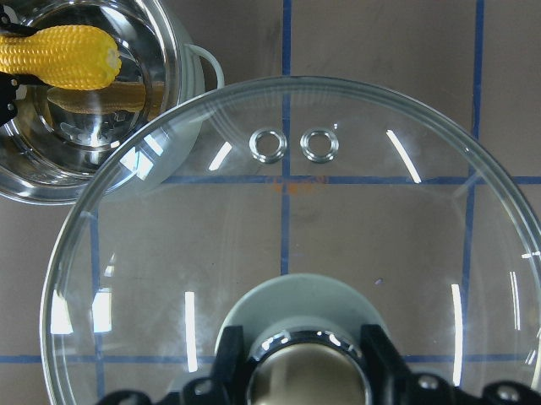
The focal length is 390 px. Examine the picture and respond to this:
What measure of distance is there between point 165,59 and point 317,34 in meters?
0.20

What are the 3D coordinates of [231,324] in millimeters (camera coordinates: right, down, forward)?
(-17, 48, 151)

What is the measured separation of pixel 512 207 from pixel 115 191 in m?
0.22

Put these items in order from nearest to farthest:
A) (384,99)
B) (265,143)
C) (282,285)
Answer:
(282,285)
(384,99)
(265,143)

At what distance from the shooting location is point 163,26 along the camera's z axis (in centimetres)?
34.5

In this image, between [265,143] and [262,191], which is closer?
[265,143]

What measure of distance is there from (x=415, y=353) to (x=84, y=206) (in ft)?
1.50

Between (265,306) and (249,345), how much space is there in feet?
0.05

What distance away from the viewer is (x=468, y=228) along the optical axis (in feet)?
1.60

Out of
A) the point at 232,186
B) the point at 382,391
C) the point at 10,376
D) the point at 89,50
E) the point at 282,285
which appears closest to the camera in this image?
the point at 382,391

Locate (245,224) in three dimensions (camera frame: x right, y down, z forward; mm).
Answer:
(-35, 28, 455)

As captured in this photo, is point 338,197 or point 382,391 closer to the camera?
point 382,391

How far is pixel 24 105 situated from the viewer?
0.42m

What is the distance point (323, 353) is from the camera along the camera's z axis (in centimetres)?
12.8

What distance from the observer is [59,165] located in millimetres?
432

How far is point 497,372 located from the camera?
0.45 metres

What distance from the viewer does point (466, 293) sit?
48.7 centimetres

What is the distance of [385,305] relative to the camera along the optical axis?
0.50 metres

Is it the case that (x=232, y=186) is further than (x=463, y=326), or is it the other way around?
(x=463, y=326)

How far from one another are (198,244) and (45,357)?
20.5 cm

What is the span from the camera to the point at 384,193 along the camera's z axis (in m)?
0.49

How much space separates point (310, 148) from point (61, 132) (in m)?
0.34

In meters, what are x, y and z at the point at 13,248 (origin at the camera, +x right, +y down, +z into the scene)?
(-0.332, 0.062, 0.493)
